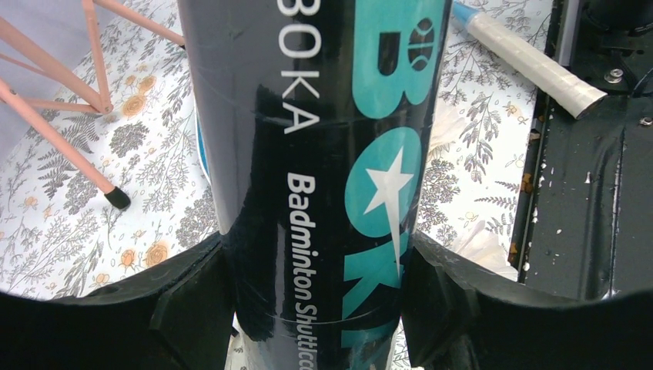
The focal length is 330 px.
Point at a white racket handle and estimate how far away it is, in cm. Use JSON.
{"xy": [577, 95], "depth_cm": 30.8}
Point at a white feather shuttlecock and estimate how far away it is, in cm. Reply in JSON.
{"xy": [477, 247], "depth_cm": 29.8}
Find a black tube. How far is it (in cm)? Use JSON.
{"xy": [316, 72], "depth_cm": 6.5}
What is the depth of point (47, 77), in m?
0.544
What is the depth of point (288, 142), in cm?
7.2
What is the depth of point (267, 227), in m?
0.085
